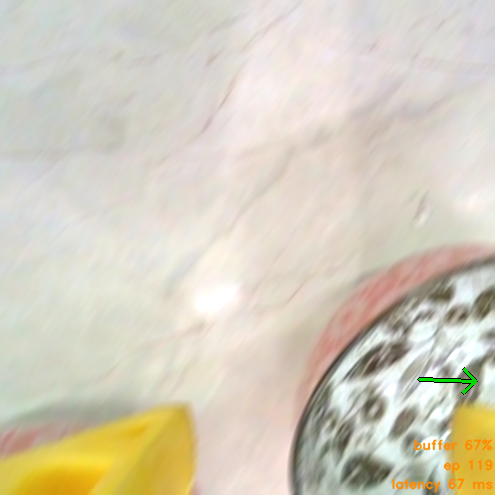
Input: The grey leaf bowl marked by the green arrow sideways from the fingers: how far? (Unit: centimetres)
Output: 6.3 cm right, more or less.
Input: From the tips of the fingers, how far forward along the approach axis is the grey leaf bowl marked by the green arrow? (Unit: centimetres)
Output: Around 8.6 cm forward.
